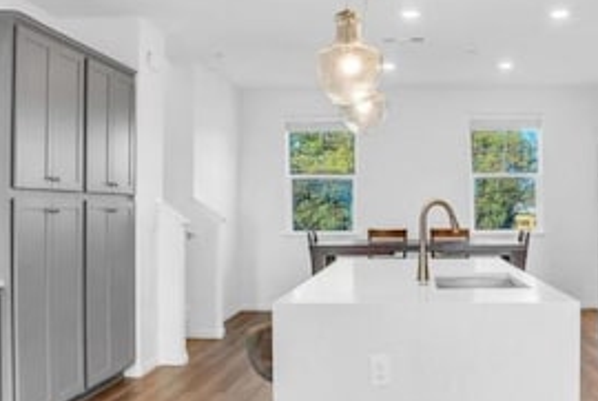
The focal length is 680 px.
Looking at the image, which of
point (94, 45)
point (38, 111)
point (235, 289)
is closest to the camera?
point (38, 111)

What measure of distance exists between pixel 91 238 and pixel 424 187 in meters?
4.42

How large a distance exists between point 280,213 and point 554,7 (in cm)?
431

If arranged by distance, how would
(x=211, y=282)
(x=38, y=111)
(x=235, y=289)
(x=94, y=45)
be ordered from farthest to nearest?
(x=235, y=289) → (x=211, y=282) → (x=94, y=45) → (x=38, y=111)

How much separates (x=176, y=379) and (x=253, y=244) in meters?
3.32

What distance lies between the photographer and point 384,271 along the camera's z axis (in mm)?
3427

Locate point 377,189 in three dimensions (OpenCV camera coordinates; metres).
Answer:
(0.96, -0.13, 8.06)

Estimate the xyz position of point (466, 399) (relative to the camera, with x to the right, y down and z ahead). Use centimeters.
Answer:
(60, 71, 234)

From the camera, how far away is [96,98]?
182 inches

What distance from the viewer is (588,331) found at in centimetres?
637

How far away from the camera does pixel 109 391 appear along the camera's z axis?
4827 mm

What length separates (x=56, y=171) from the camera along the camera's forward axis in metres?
4.15

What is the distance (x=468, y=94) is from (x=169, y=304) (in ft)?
14.4

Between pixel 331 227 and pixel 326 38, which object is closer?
pixel 326 38

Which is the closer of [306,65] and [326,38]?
[326,38]

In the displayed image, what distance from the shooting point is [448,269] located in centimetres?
341

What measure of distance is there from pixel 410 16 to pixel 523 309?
3377mm

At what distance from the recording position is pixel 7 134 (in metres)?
3.73

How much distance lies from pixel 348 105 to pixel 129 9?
2.22 metres

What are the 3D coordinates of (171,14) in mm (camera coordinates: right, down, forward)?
(-906, -1376, 5285)

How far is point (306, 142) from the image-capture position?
27.0 feet

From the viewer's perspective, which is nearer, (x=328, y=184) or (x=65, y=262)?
(x=65, y=262)

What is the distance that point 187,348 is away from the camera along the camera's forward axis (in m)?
6.14
